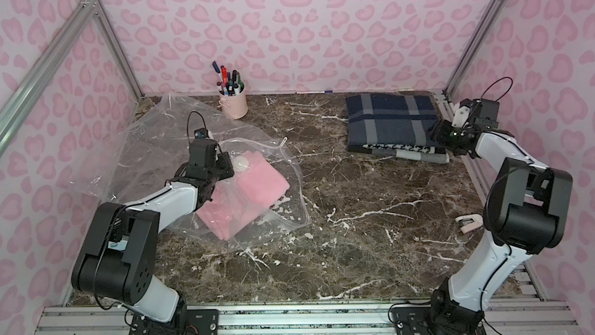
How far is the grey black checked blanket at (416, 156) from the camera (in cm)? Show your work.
Endpoints: (382, 154), (449, 158)
True size: about 20.2 cm
Size in the image = sqrt((449 - 382)^2 + (158 - 154)^2) = 67 px
Focal length: about 330 px
Depth = focal length * true size / size in the image = 330 * 20.2 / 67 = 99.5 cm
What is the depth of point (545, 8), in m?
0.84
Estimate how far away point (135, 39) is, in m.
1.09
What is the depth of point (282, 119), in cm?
115.7
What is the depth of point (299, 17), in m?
1.04
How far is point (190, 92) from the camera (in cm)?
127.3
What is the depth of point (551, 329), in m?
0.74
